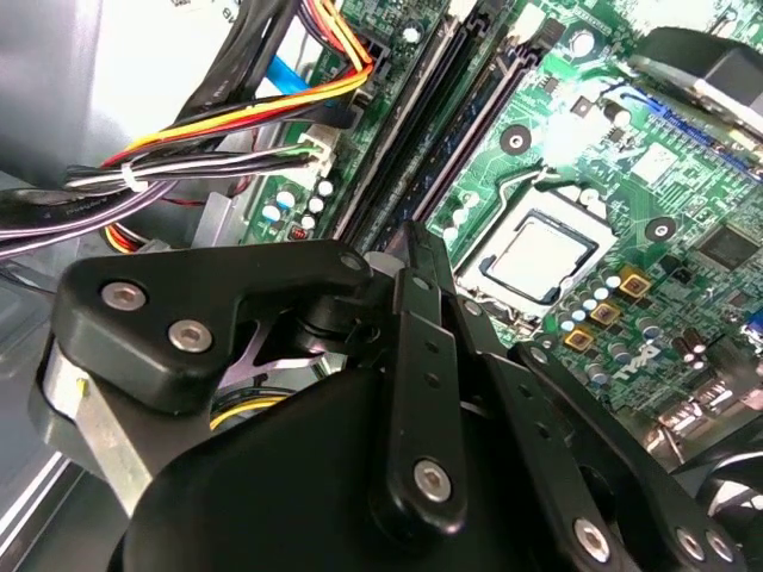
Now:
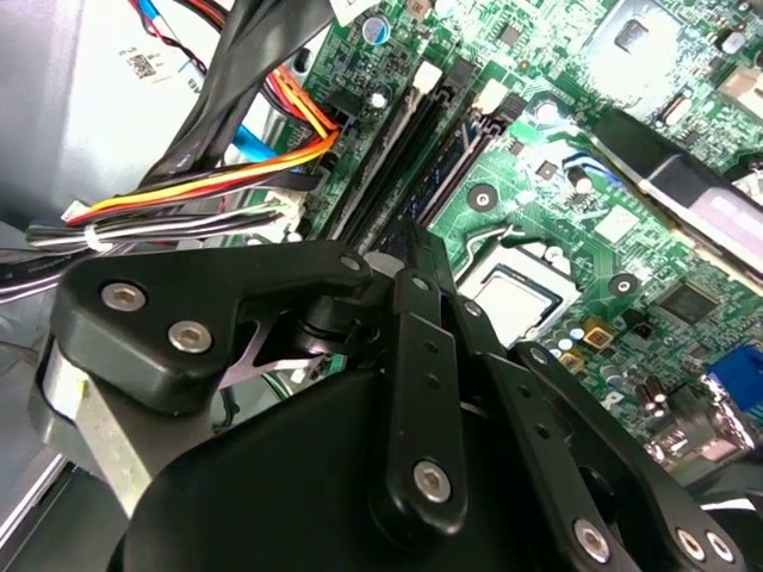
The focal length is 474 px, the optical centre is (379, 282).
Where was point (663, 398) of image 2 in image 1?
[702, 349]
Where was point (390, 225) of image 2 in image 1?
[421, 172]
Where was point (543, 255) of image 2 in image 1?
[577, 199]
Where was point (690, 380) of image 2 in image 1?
[730, 331]
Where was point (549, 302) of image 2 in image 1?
[584, 248]
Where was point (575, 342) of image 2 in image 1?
[611, 291]
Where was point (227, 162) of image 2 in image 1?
[262, 95]
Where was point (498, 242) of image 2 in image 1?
[532, 186]
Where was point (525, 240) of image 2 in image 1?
[559, 183]
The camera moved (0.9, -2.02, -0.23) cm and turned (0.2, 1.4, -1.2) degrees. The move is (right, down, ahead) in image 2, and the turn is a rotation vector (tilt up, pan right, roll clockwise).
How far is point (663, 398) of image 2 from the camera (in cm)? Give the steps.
Same point in image 1: (702, 349)
Lens distortion: small
With the camera's turn undone = (702, 349) rotated by (-0.2, -1.4, 1.2) degrees = (684, 356)
Disparity in y = 356 - 398 = -42 px
Pixels from centre = 356 - 282 = 74 px
Depth = (focal length * move down - pixels from centre * move ahead) / disparity = (474 * (-2.02) - 74 * (-0.23)) / (-42) = (-957.48 - (-17.02)) / (-42) = -940.46 / (-42) = 22.4 cm
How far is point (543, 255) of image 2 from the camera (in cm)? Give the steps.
Same point in image 1: (577, 199)
Lens distortion: small
With the camera's turn undone = (577, 199) rotated by (-0.2, -1.4, 1.2) degrees = (565, 206)
Disparity in y = 206 - 255 = -49 px
Pixels from centre = 206 - 282 = -76 px
Depth = (focal length * move down - pixels from centre * move ahead) / disparity = (474 * (-2.02) - (-76) * (-0.23)) / (-49) = (-957.48 - 17.48) / (-49) = -974.96 / (-49) = 19.9 cm
